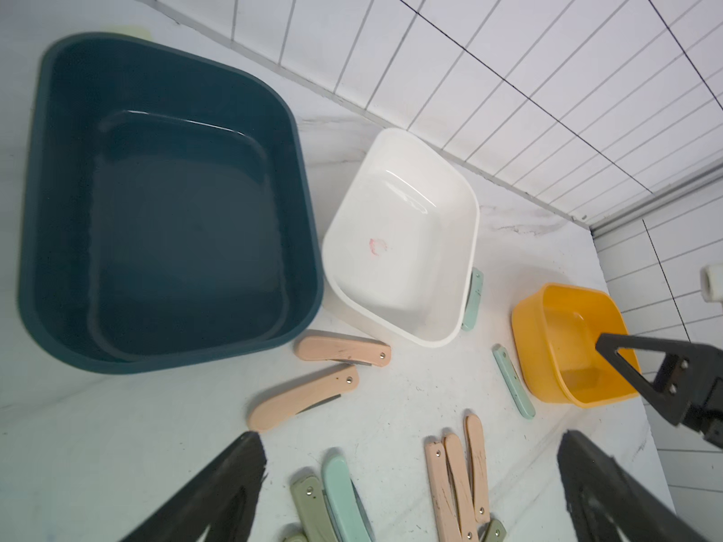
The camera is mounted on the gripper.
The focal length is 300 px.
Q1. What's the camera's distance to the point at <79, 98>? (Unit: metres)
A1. 0.261 m

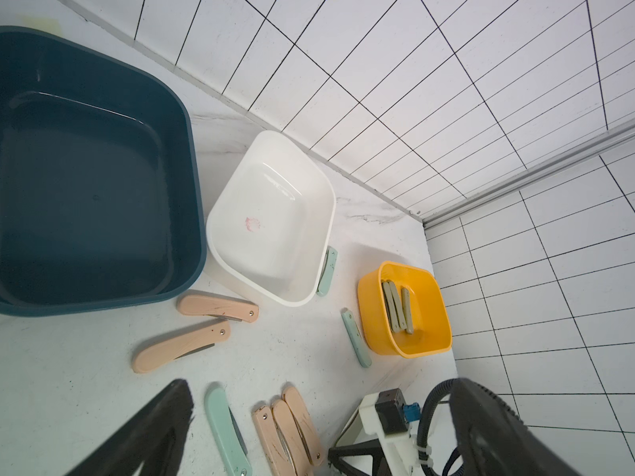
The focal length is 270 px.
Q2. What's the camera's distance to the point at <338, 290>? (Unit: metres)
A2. 0.490 m

